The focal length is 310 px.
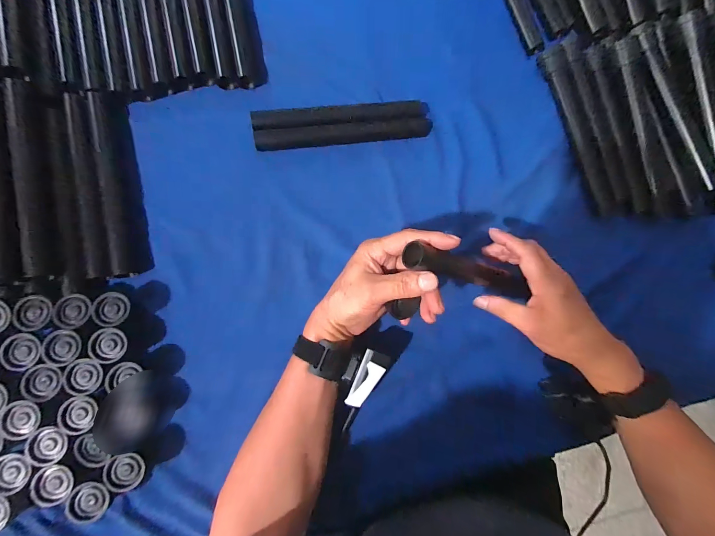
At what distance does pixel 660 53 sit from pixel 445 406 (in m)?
0.571

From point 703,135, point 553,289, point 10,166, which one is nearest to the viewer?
point 553,289

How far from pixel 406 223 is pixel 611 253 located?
291 millimetres

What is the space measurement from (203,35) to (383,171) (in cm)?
29.1

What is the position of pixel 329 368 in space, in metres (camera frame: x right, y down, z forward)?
(-0.029, 0.102, 0.313)

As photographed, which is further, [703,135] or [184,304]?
[703,135]

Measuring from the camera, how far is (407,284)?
273 mm

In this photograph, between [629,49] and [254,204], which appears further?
[629,49]

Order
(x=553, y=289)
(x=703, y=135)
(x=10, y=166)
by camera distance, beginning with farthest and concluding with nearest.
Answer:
(x=703, y=135)
(x=10, y=166)
(x=553, y=289)

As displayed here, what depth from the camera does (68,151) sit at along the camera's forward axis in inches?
14.04

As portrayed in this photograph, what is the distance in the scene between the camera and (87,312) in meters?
0.312

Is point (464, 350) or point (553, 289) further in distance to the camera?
point (464, 350)

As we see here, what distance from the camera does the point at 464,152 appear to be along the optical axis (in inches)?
17.11

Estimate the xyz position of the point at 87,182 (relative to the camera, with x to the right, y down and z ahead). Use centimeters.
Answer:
(-30.8, -9.8, 35.1)

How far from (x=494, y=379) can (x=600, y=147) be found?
36.3cm

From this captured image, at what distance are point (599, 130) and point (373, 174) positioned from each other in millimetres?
334

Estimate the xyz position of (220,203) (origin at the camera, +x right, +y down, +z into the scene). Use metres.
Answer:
(-0.172, -0.081, 0.388)

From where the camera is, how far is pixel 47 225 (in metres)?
0.327

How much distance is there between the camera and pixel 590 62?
1.484ft

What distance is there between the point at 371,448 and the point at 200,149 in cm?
42.7

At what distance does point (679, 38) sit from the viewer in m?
0.418

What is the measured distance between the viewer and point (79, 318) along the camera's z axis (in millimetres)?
311

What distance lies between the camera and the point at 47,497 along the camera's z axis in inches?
11.26
